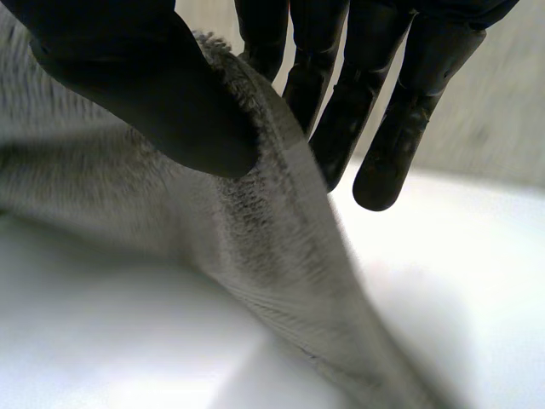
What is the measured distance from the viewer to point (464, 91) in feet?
1.651

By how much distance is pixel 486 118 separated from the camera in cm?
49.8

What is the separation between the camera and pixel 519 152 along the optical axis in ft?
1.601

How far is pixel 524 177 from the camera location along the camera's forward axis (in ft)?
1.611

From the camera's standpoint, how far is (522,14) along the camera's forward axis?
0.444 meters

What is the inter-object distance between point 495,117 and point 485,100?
29mm

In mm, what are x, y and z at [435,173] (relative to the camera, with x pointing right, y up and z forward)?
(273, 47, 550)

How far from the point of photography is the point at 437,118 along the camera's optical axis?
53.3 centimetres

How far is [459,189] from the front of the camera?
1.617 ft

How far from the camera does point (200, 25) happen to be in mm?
726

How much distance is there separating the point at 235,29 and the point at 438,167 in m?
0.477

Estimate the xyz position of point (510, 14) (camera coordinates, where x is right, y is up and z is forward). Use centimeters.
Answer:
(32.6, 25.4, 45.0)

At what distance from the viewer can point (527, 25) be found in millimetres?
444

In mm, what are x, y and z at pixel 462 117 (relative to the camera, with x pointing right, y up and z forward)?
(298, 131, 514)
